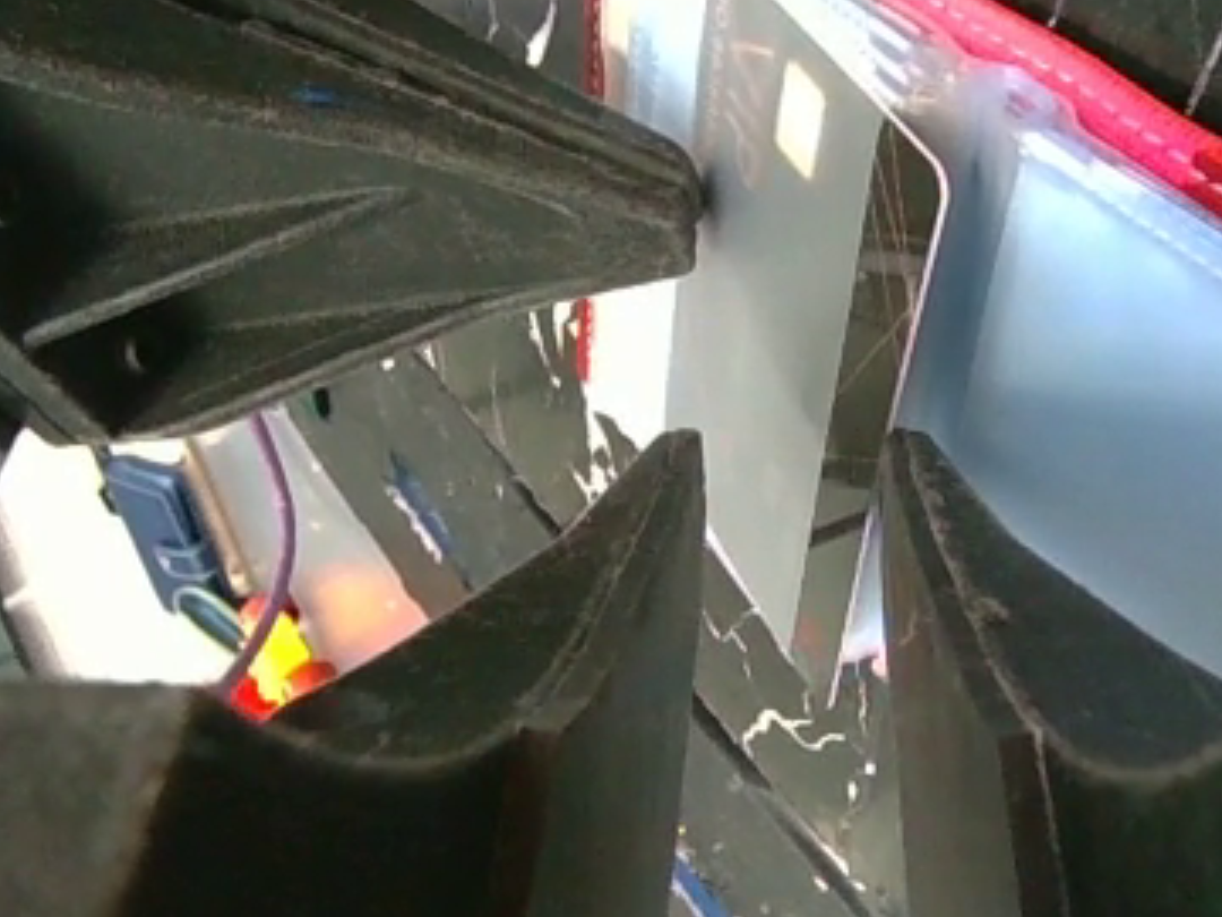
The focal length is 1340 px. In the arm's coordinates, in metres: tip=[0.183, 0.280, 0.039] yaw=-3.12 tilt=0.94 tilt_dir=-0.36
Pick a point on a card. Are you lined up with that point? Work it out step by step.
Card: at (809, 256)
Where the gripper would land if lowered straight down: (867, 423)
Gap right in the picture ≈ -0.014 m
Gap up in the picture ≈ 0.016 m
Picture right, in the arm's axes = (cos(yaw), sin(yaw)) = (cos(-3.12), sin(-3.12)) = (-1.000, -0.022)
Picture up, in the arm's axes = (-sin(yaw), cos(yaw)) = (0.022, -1.000)
Move = gap right × picture right + gap up × picture up = -0.014 × (-1.000, -0.022) + 0.016 × (0.022, -1.000) = (0.014, -0.016) m
New position = tip + move = (0.183, 0.280) + (0.014, -0.016) = (0.197, 0.264) m
Distance to move = √(0.014² + (-0.016)²) = 0.021 m
Lined up (within 0.02 m)? 0.021 ≥ 0.02, so no
